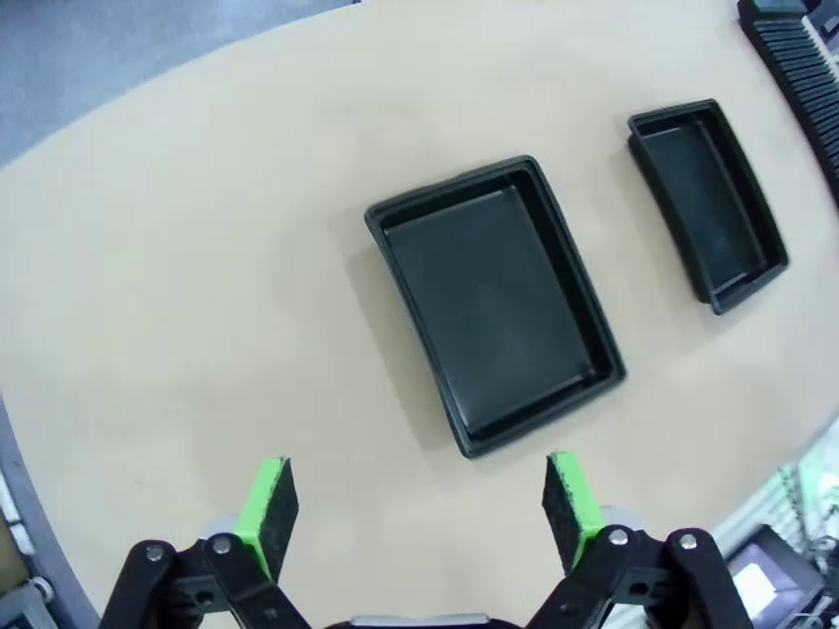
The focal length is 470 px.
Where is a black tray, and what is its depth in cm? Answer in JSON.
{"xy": [479, 249], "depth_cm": 35.4}
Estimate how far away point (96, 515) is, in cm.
29.3
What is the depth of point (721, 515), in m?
0.371
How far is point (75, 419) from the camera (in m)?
0.298
